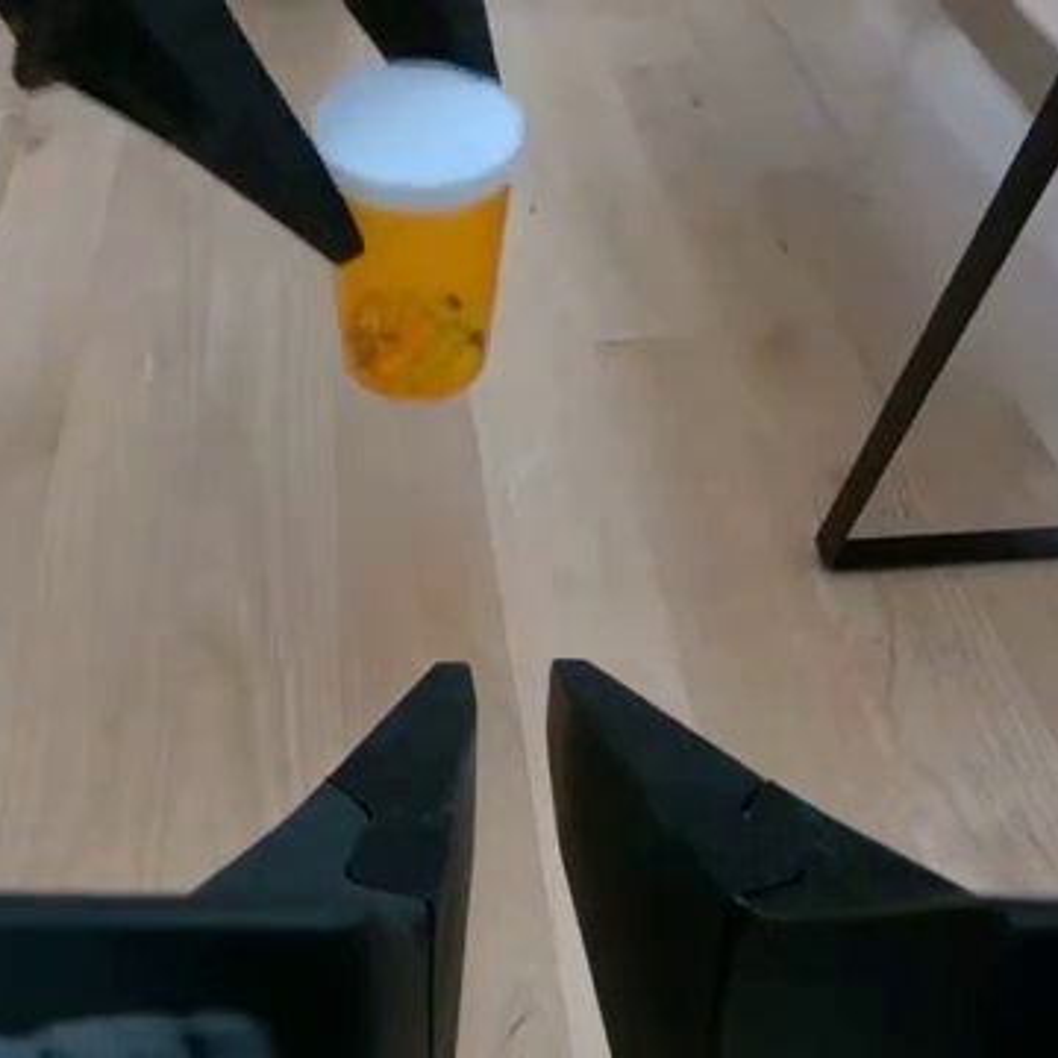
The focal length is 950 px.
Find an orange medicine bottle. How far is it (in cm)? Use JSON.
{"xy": [418, 248], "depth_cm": 20.2}
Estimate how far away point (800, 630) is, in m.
0.27
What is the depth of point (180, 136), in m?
0.20
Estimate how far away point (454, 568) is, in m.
0.29
